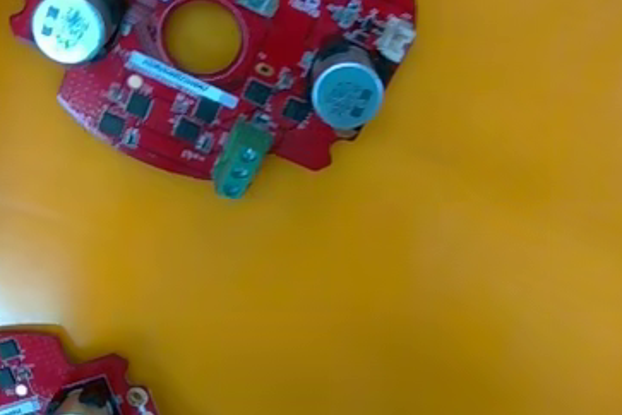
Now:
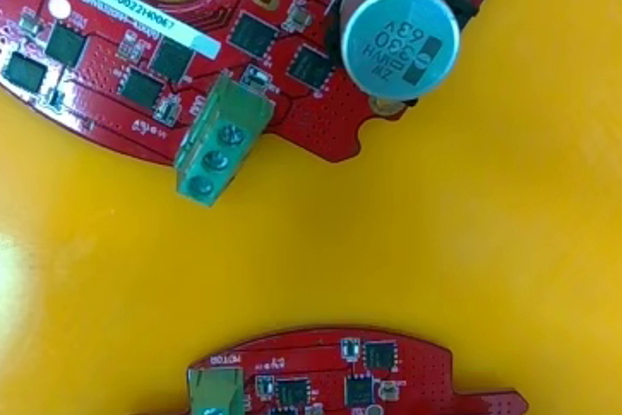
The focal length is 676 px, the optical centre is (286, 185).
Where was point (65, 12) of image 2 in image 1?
[138, 85]
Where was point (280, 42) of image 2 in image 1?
[275, 95]
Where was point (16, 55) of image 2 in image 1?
[106, 114]
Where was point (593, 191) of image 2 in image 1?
[491, 180]
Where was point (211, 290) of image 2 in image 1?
[237, 265]
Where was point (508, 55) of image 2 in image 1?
[423, 94]
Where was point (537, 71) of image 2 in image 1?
[443, 103]
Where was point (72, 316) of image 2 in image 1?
[142, 289]
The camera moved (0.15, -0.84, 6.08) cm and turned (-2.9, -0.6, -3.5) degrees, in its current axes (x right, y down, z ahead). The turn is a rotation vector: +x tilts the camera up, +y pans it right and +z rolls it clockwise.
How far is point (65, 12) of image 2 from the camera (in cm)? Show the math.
In image 1: (138, 85)
Lens distortion: small
Without the rotation = (138, 85) rotated by (2.9, 0.6, 3.5) degrees = (152, 41)
Parallax in x = 152 − 65 = 87 px
Pixels from centre = 152 − 286 = -134 px
Depth = (focal length × move right − pixels from centre × move ahead) / parallax = (676 × 0.15 − (-134) × 6.08) / 87 = (101.4 − (-814.72)) / 87 = 916.12 / 87 = 10.5 cm
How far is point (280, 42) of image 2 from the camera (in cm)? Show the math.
In image 1: (275, 95)
Lens distortion: small
Without the rotation = (275, 95) rotated by (2.9, 0.6, 3.5) degrees = (289, 60)
Parallax in y = 60 − 42 = 18 px
Pixels from centre = 60 − 185 = -125 px
Depth = (focal length × move down − pixels from centre × move ahead) / parallax = (676 × (-0.84) − (-125) × 6.08) / 18 = (-567.84 − (-760)) / 18 = 192.16 / 18 = 10.7 cm
